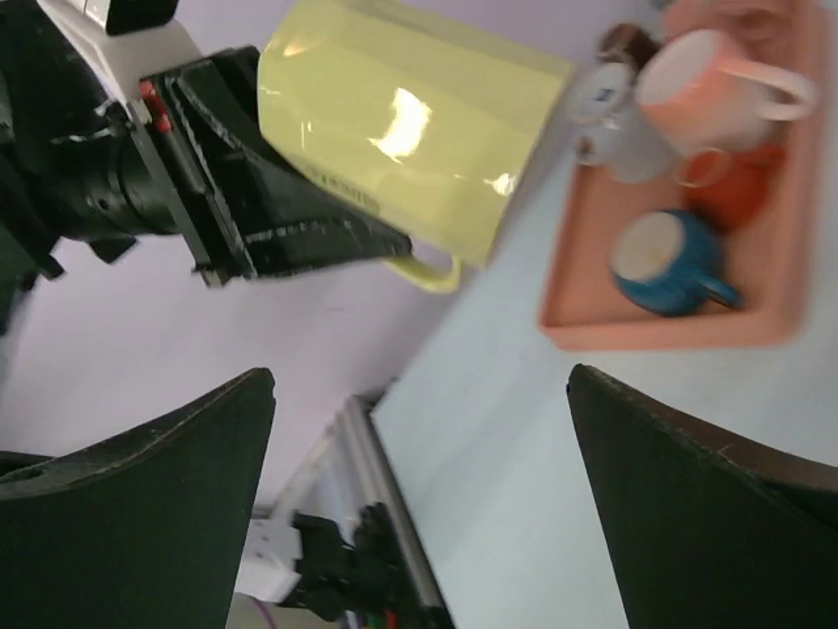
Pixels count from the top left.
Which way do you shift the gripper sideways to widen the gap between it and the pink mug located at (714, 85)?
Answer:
left
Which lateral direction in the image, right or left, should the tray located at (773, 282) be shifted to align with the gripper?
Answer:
left
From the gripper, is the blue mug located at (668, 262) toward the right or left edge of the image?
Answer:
right
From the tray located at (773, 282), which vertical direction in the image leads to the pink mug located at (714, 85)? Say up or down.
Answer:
up
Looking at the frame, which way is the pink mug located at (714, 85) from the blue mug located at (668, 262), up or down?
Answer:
up
